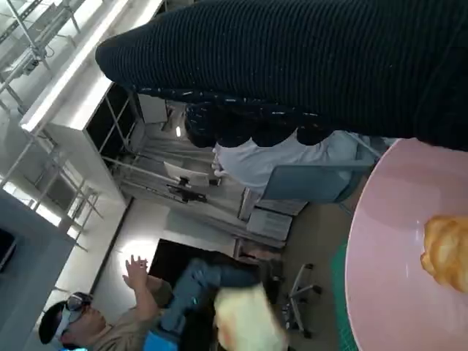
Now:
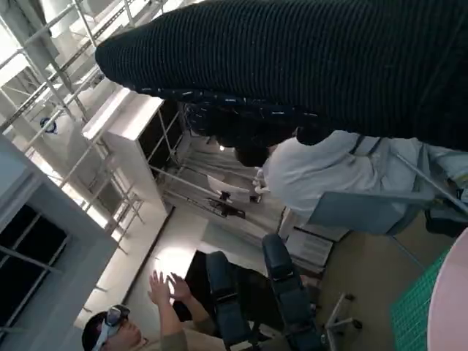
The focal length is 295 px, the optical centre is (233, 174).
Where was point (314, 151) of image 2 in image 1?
hidden
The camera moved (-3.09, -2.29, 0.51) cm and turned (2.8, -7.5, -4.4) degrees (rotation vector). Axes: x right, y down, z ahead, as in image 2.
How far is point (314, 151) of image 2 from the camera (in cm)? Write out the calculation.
Same point in image 1: hidden, so can't triangulate
Depth ~ 99.6 cm
